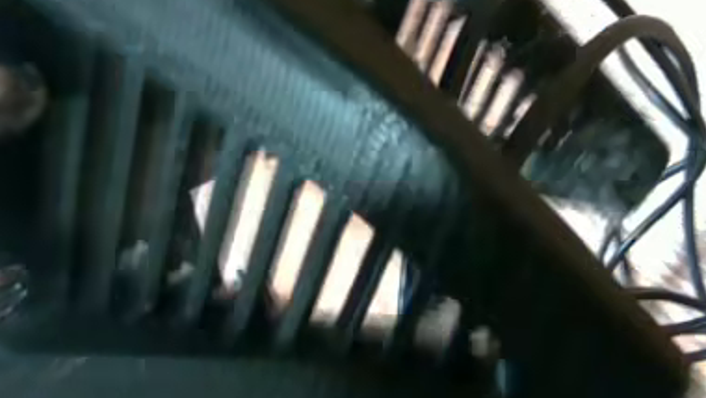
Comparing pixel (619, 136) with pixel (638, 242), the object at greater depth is pixel (638, 242).
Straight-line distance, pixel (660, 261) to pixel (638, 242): 13 mm.
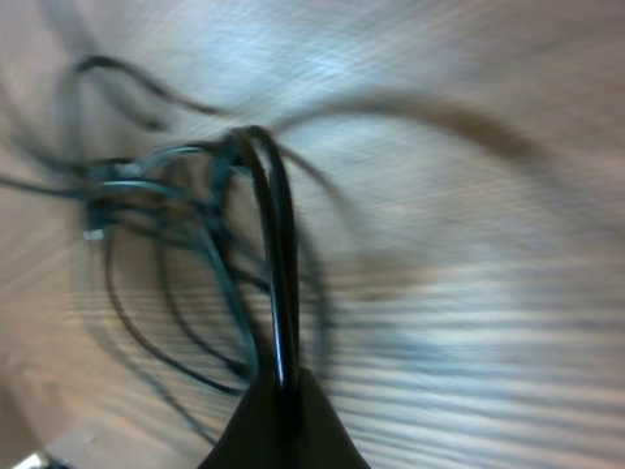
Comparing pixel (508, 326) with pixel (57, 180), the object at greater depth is pixel (57, 180).
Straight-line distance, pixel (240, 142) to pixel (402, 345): 91 mm.
